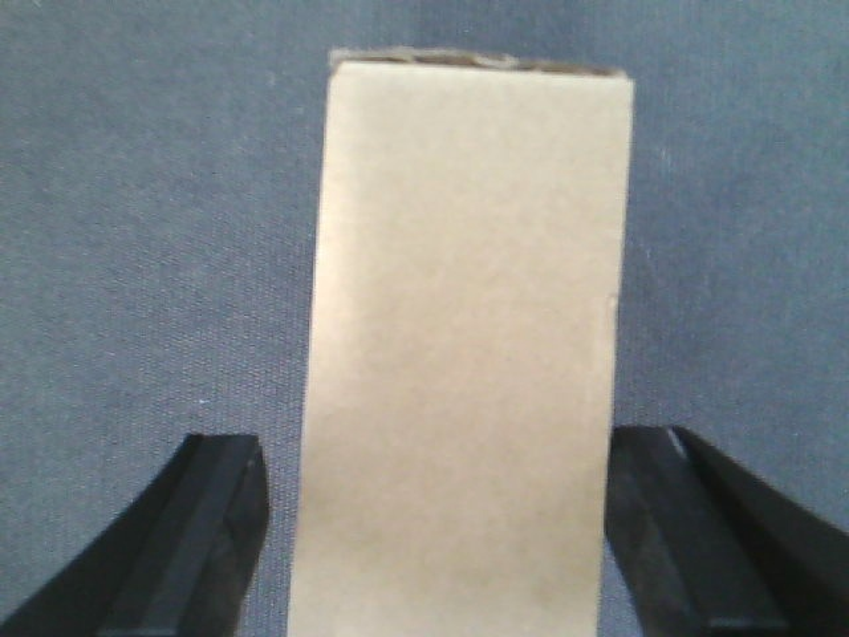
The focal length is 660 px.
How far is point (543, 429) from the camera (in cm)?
10.3
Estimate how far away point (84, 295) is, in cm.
25.8
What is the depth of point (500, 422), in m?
0.103
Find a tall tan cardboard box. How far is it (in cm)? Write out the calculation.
Pixel: (460, 385)
Edge pixels: (311, 340), (613, 360)
Size in the image = sqrt((613 - 311)^2 + (360 - 340)^2) = 303 px
True size: about 5.1 cm
Depth = focal length * true size / size in the image = 660 * 5.1 / 303 = 11.1 cm
